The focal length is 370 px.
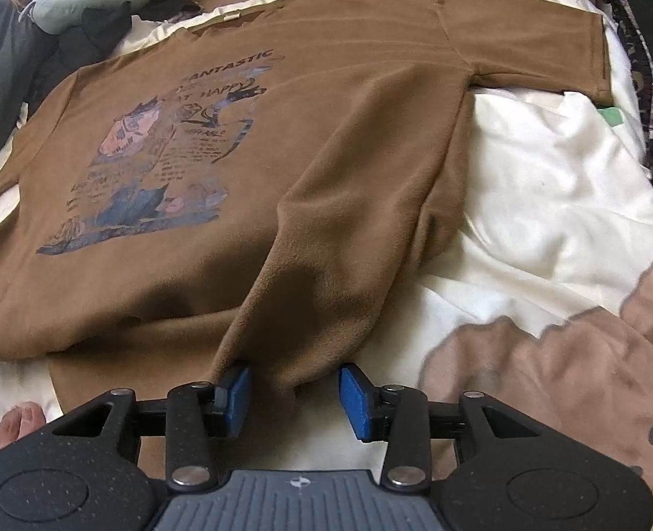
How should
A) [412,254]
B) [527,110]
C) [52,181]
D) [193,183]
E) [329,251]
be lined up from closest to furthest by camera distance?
[329,251], [412,254], [527,110], [193,183], [52,181]

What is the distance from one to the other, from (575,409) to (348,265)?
131 mm

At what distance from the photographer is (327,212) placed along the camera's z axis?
0.161 meters

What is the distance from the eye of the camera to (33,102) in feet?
1.623

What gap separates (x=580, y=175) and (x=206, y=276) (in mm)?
236

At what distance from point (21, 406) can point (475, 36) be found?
1.781ft

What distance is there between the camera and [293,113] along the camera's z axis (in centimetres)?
27.4

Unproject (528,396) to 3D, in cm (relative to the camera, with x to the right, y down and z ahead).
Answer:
(9.6, 5.9, 14.5)

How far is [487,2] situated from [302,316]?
41.4cm

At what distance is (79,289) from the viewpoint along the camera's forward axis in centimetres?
21.7

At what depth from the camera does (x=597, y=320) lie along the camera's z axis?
147 millimetres

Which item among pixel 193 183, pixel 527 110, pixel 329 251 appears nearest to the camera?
pixel 329 251

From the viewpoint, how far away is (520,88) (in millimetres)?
245

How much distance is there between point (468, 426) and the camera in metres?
0.073

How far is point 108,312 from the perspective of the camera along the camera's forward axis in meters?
0.189

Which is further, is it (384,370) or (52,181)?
(52,181)

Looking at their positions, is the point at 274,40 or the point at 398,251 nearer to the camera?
the point at 398,251

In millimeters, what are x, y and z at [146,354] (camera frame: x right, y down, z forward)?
(-102, 50, 185)

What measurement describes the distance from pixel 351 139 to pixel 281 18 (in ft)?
1.025

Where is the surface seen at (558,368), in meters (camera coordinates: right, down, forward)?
(0.111, 0.047, 0.144)

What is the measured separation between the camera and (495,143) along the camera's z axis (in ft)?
0.728

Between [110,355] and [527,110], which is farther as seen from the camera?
[527,110]

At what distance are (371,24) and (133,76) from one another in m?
0.346
